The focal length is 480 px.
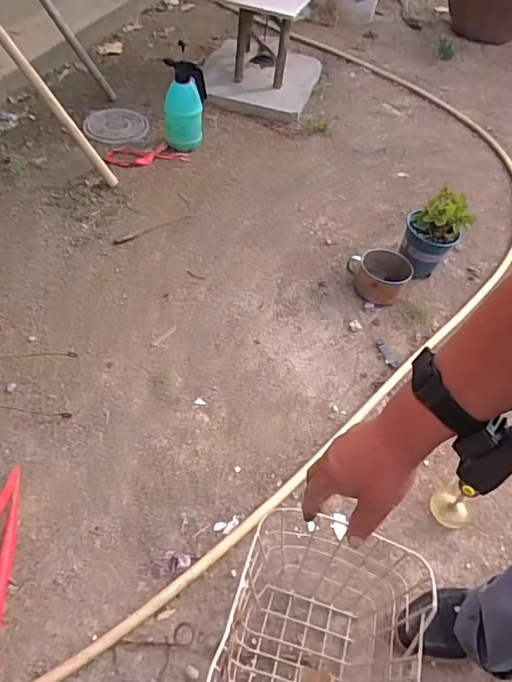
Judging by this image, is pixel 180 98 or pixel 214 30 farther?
pixel 214 30

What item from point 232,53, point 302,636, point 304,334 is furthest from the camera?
point 232,53

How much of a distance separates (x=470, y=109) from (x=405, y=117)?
12.98 inches

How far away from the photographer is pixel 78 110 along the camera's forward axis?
1.76 m

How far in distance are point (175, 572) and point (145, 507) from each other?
13.2 centimetres

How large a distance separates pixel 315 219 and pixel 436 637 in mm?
1136

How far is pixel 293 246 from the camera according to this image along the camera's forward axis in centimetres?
142.6

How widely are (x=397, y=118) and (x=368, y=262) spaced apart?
0.92 meters

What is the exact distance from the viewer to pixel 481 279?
54.46 inches

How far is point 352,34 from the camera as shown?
2.38m

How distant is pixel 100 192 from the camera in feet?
4.85

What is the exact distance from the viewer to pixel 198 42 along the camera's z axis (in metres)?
2.34

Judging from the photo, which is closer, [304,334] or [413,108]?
[304,334]

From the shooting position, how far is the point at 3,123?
5.399ft

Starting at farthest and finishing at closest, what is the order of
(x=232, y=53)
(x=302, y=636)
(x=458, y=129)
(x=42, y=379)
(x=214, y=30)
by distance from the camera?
(x=214, y=30) > (x=232, y=53) > (x=458, y=129) > (x=42, y=379) > (x=302, y=636)

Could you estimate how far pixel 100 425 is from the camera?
1011mm

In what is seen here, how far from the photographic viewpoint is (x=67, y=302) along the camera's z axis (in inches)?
47.19

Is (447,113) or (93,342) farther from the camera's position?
(447,113)

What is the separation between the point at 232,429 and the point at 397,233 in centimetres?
84.5

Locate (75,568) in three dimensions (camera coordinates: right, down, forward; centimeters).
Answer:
(-31.4, 39.7, 83.9)

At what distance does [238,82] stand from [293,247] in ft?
3.22

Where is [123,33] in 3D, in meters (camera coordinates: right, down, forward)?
(-0.606, -1.404, 2.200)

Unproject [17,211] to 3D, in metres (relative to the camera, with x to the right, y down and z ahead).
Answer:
(-0.685, -0.371, 1.382)
